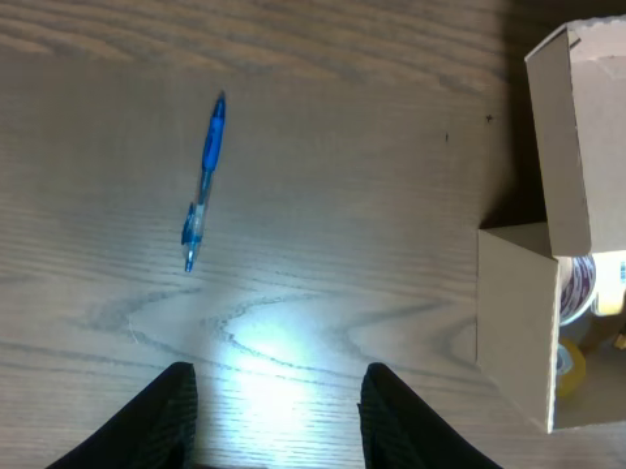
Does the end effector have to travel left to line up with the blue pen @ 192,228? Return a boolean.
True
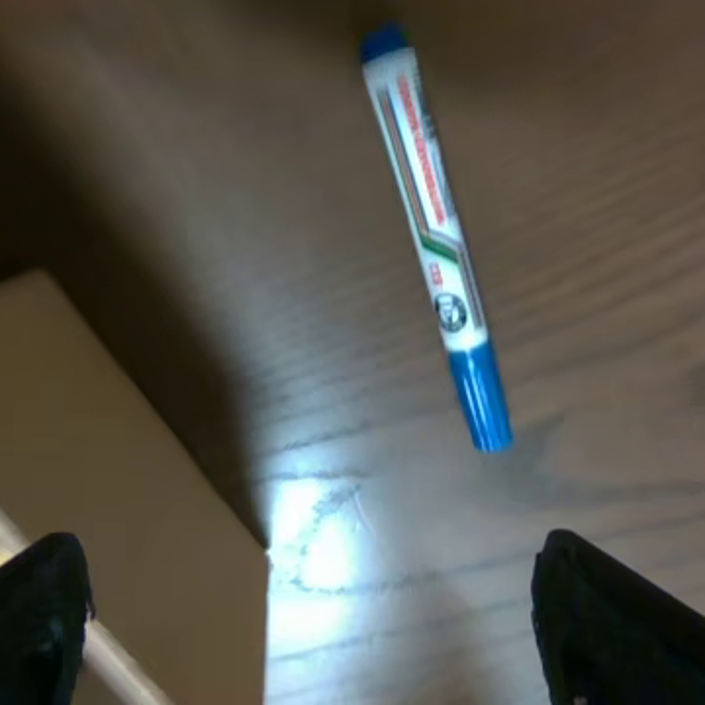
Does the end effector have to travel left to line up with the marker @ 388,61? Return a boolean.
False
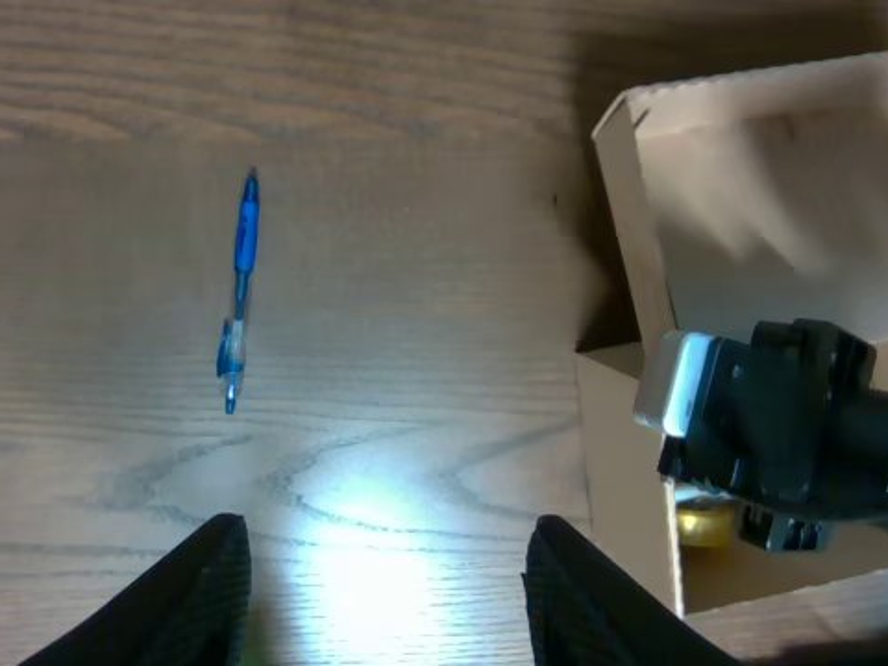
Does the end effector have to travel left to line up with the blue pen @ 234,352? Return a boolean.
True
